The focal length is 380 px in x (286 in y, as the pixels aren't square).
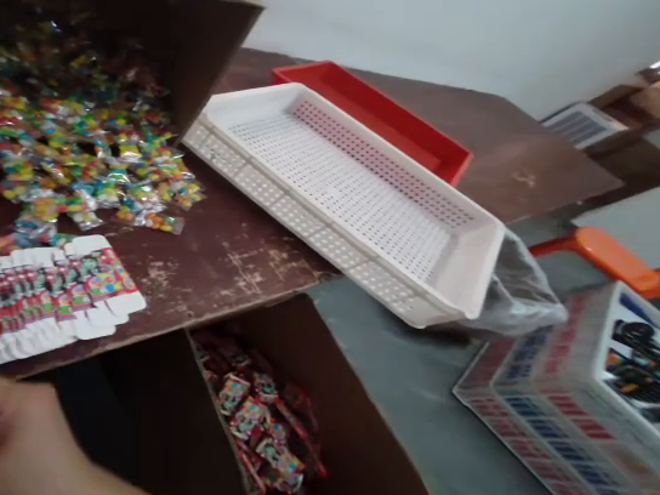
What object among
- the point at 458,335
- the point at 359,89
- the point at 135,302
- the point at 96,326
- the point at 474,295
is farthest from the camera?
the point at 458,335

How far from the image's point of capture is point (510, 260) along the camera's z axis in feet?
5.55

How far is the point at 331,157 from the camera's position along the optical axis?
2.901ft

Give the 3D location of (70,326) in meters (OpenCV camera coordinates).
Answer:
(-0.256, 0.112, 0.336)

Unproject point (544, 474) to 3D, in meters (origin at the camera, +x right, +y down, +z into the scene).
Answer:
(0.631, 0.952, 1.605)

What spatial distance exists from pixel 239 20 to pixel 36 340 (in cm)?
51.9

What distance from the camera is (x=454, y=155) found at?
1211 mm

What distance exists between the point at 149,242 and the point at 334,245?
0.29 m

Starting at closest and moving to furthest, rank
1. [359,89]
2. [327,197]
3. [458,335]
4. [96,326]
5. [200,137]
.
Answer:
1. [96,326]
2. [200,137]
3. [327,197]
4. [359,89]
5. [458,335]

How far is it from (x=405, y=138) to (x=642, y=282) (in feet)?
4.94

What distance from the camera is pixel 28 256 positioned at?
337mm

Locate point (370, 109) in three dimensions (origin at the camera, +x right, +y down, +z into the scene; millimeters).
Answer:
(118, -552, 1184)

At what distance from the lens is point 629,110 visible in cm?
423.5

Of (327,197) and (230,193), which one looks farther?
(327,197)

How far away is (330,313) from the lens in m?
1.58

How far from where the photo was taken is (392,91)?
5.114 feet

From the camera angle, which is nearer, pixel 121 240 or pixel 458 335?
pixel 121 240

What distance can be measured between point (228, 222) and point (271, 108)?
41.0cm

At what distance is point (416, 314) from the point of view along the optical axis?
26.30 inches

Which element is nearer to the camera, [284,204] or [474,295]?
[284,204]

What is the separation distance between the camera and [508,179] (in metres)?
1.53

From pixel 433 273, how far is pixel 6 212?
0.70 metres

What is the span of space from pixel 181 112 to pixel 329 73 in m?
0.76
